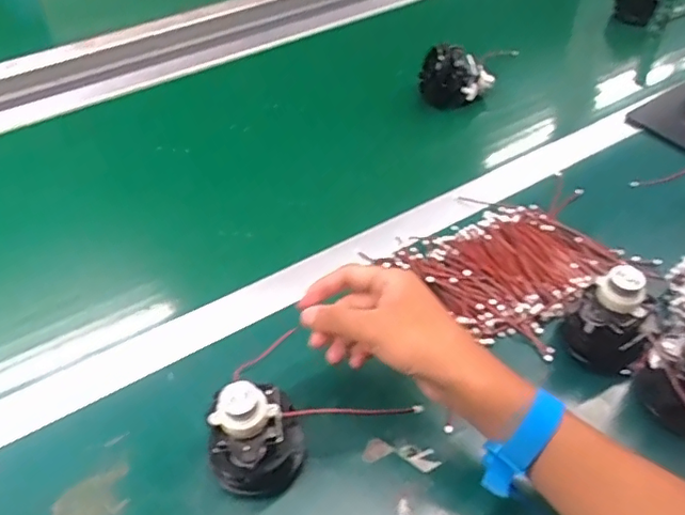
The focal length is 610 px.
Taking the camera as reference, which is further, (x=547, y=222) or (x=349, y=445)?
(x=547, y=222)

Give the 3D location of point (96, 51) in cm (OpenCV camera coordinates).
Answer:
(-37.1, -31.0, 91.4)

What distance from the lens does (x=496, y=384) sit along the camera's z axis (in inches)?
15.05

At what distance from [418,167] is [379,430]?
0.540m

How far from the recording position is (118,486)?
44.2 cm

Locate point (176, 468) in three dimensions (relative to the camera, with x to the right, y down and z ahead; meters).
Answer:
(-0.123, 0.156, 0.450)

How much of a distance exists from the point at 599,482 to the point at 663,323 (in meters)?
0.196

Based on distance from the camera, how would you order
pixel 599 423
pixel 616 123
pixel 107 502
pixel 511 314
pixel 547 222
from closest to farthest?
pixel 107 502
pixel 599 423
pixel 511 314
pixel 547 222
pixel 616 123

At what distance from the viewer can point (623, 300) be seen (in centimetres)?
45.6

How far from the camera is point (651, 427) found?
45.6 centimetres

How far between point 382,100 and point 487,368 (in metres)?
0.577

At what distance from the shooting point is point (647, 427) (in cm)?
45.9

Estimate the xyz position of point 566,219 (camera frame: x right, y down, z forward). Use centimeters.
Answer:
(28.2, -4.8, 76.5)

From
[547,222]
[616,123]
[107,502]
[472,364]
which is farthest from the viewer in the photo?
[616,123]

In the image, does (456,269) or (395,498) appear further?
(456,269)

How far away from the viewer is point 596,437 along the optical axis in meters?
0.374

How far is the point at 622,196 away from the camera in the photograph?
0.659m

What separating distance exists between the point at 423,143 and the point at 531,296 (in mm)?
405

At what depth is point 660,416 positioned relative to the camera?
1.474 ft

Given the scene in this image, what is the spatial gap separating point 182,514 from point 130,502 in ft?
0.131

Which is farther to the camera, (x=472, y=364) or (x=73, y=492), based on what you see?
(x=73, y=492)

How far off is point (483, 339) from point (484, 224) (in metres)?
0.129

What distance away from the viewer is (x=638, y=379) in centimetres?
45.4
